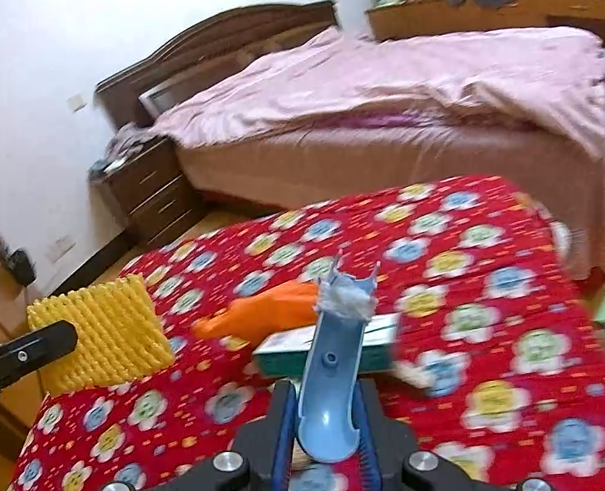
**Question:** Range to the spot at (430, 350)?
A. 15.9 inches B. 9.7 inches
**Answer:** B

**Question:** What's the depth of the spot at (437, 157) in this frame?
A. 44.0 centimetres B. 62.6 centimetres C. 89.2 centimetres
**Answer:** C

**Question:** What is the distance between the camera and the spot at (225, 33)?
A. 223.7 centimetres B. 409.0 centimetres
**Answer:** A

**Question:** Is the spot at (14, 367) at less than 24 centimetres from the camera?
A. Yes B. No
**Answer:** A

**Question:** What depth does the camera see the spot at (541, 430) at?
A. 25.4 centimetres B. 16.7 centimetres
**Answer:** B

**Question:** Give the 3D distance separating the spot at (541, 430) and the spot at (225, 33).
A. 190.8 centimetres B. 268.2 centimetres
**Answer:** B

